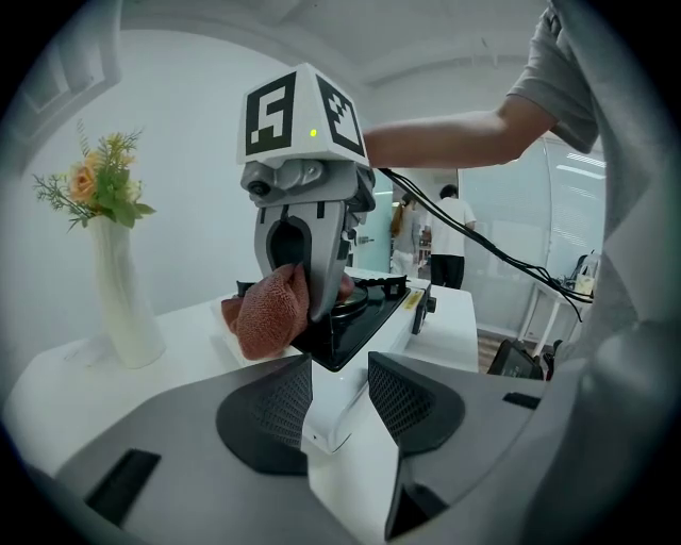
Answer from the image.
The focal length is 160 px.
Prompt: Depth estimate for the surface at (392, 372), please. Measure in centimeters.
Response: 7.3cm.

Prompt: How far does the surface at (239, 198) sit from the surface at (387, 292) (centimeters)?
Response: 92.2cm.

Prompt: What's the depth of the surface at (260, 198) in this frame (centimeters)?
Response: 12.3cm.

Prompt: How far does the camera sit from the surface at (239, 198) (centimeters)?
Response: 75.5cm.

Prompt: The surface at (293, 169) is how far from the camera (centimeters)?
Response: 9.9cm.

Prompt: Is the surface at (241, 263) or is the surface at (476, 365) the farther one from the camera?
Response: The surface at (241, 263).

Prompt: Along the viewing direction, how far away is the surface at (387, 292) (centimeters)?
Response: 25.1cm.

